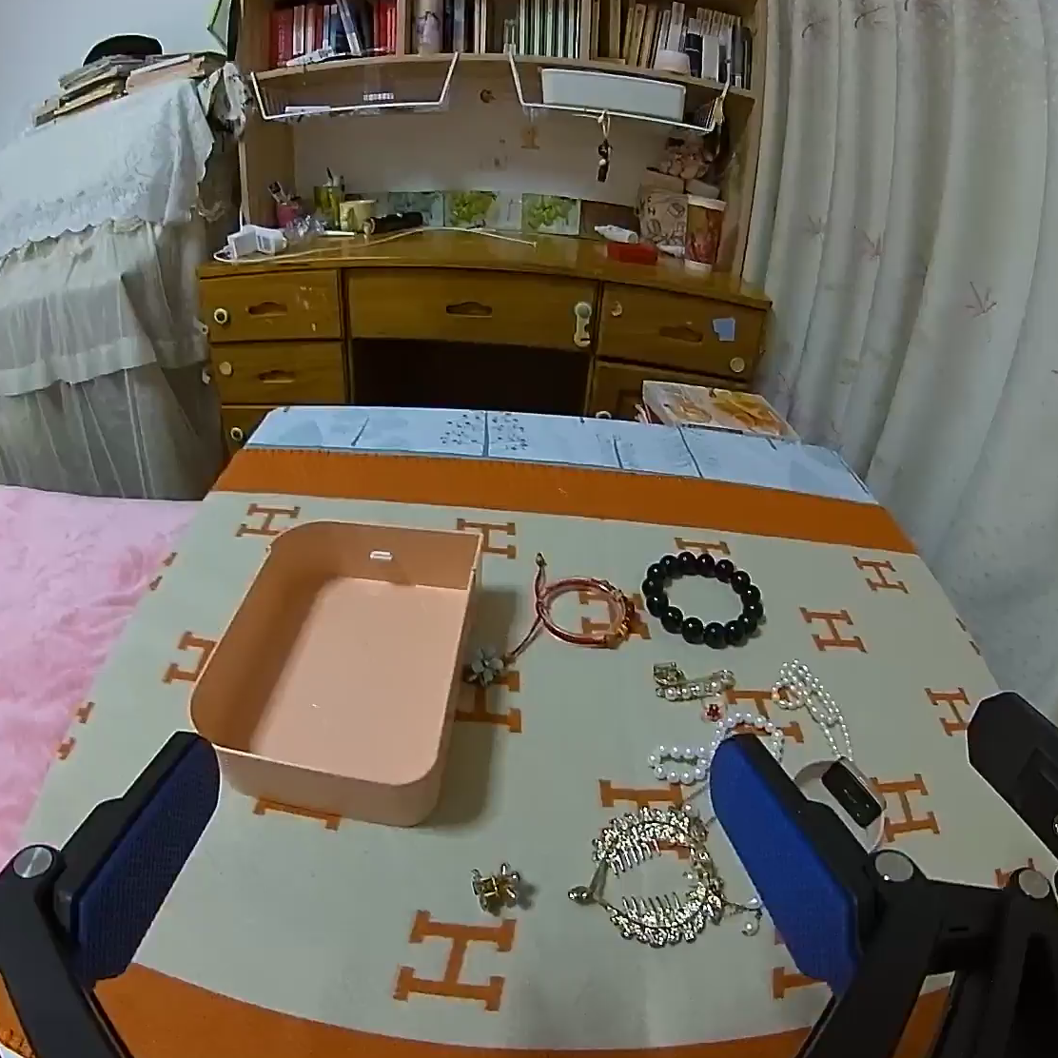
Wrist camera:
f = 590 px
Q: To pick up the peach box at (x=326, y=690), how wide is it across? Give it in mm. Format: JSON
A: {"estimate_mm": 137}
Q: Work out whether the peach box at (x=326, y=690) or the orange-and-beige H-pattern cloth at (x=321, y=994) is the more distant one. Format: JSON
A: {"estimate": "peach box"}
